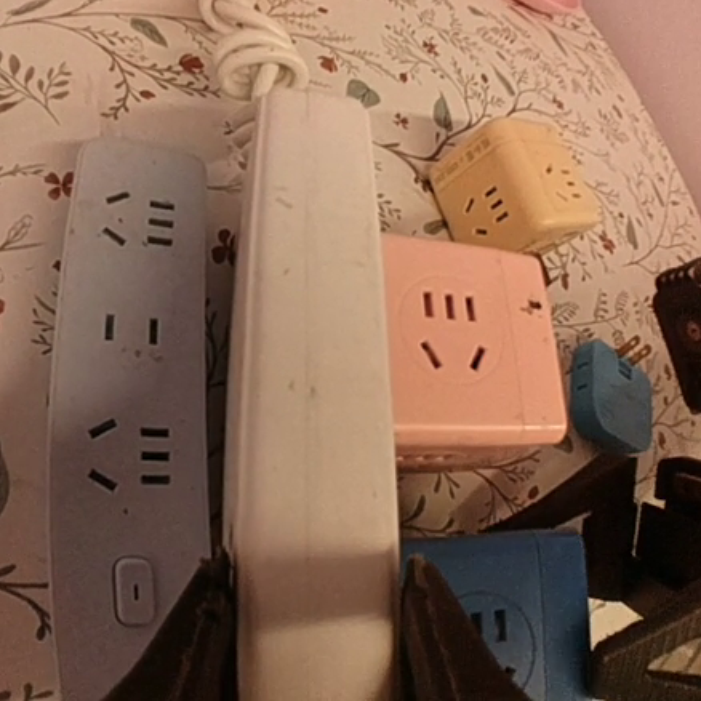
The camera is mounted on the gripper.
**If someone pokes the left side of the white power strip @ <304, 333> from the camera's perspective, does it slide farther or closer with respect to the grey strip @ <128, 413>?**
farther

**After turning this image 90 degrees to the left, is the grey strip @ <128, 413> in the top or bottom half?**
bottom

